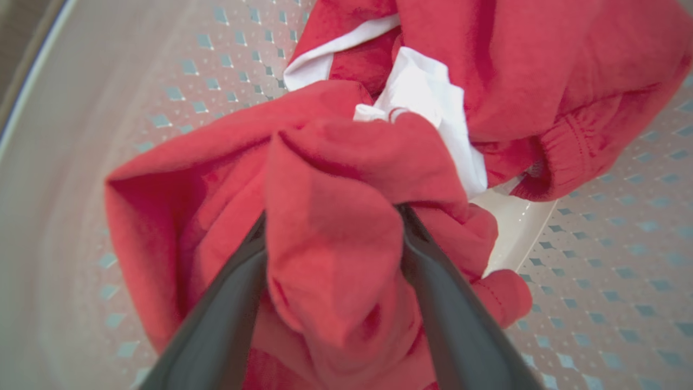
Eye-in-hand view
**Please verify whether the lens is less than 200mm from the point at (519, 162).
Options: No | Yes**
Yes

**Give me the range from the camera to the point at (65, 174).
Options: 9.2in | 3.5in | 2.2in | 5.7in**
3.5in

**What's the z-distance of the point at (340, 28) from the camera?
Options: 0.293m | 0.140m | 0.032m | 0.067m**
0.140m

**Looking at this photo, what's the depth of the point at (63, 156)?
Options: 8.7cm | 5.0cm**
8.7cm

